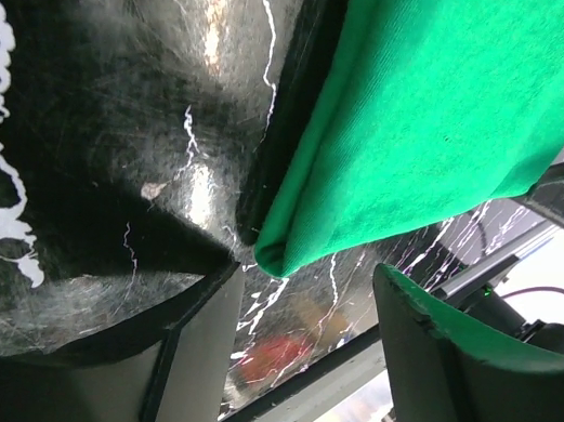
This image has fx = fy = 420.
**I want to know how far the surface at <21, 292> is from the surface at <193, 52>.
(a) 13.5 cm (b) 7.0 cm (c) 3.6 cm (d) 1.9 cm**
b

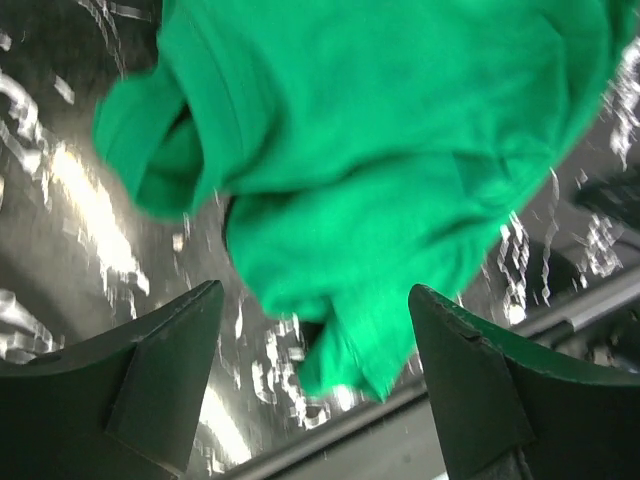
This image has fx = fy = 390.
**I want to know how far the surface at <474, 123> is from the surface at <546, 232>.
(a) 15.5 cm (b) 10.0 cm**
a

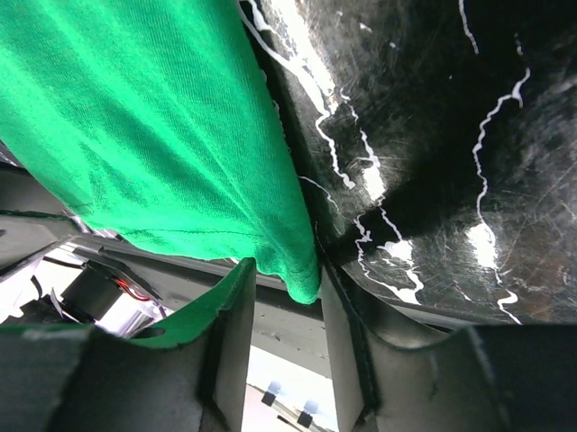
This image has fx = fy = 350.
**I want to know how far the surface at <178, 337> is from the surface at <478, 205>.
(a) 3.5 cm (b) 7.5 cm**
b

